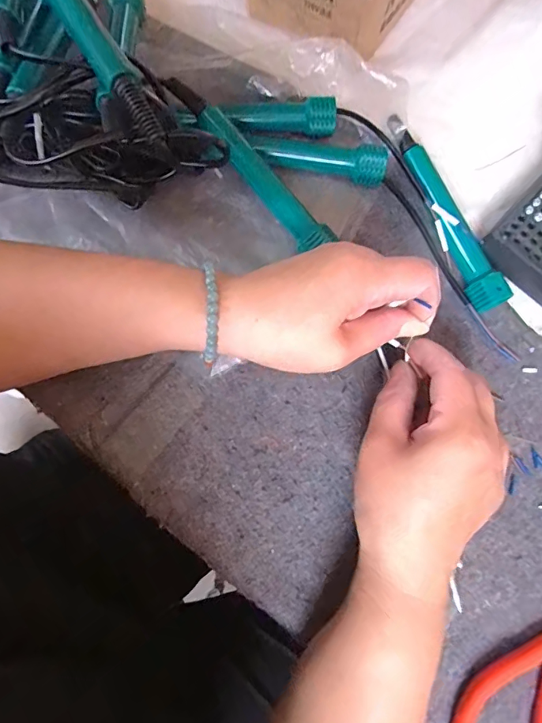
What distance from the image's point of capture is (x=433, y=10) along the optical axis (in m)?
0.350

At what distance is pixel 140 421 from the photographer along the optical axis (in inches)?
10.85

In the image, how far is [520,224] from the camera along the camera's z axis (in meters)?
0.297

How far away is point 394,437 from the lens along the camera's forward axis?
0.229m

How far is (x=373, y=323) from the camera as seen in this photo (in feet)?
0.784

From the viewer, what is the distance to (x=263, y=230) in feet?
1.007

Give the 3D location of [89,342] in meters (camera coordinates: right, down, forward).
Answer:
(-0.094, -0.010, 0.236)

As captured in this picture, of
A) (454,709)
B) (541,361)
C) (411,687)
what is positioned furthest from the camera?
(541,361)

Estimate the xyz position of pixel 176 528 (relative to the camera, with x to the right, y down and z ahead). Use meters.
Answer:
(-0.055, 0.097, 0.264)

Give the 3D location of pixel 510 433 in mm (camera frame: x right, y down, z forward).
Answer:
(150, 45, 284)

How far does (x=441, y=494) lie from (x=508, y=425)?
10.5 cm

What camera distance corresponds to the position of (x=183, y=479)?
26.8cm

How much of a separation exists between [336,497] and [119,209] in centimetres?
23.2

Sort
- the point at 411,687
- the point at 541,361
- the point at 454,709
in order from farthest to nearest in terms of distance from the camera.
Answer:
the point at 541,361, the point at 454,709, the point at 411,687

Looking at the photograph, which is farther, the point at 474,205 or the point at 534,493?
the point at 474,205

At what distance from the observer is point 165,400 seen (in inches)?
10.95

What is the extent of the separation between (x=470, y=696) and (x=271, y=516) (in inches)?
5.66

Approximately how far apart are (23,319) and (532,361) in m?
0.302

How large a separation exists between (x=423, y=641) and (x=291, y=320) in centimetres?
16.1

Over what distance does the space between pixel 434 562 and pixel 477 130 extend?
293mm

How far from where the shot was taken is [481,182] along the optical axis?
0.319 m

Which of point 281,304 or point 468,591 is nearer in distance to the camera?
point 281,304

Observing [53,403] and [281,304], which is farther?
[53,403]
